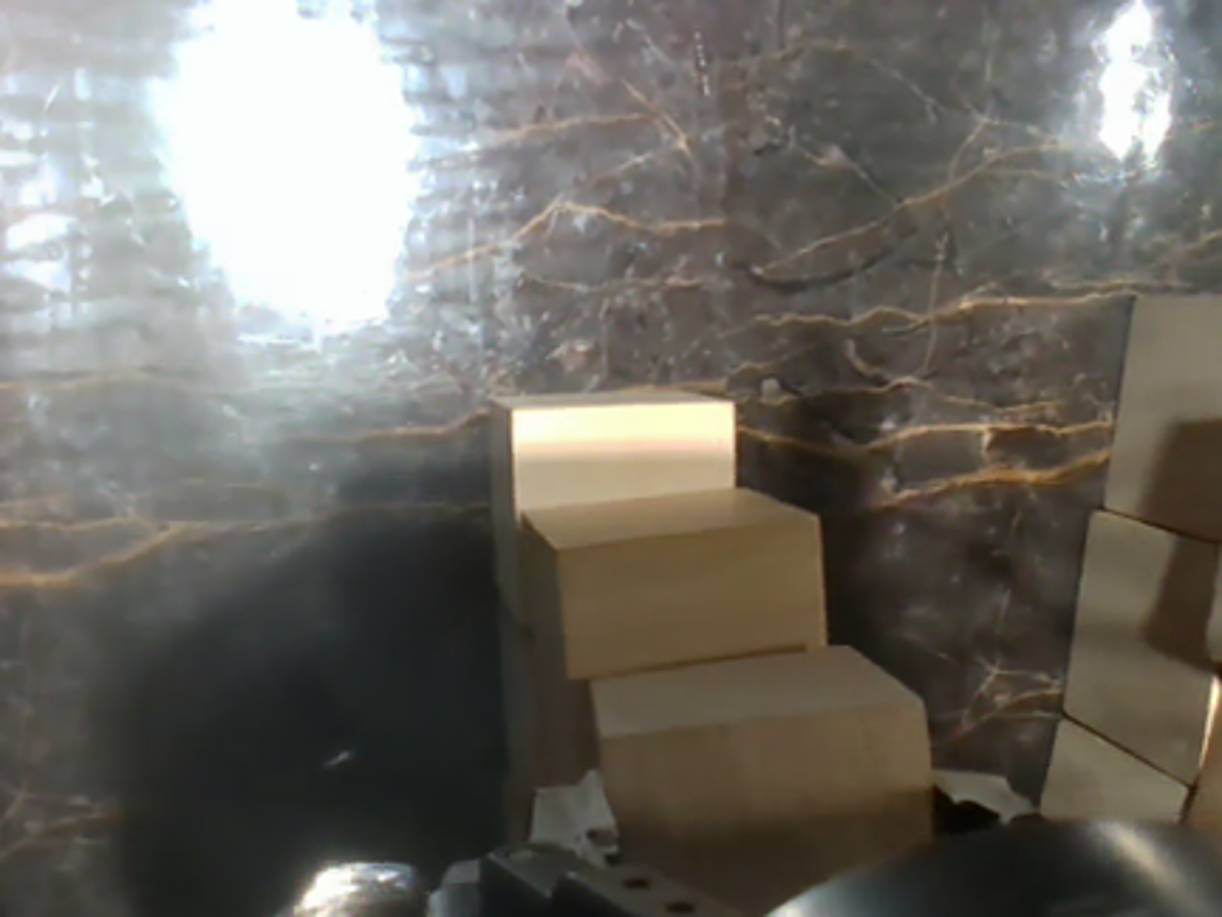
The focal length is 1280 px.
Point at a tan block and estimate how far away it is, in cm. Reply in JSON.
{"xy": [762, 748], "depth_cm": 17.8}
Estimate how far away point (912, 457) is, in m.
0.342
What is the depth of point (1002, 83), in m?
0.330
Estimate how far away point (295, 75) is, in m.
0.303
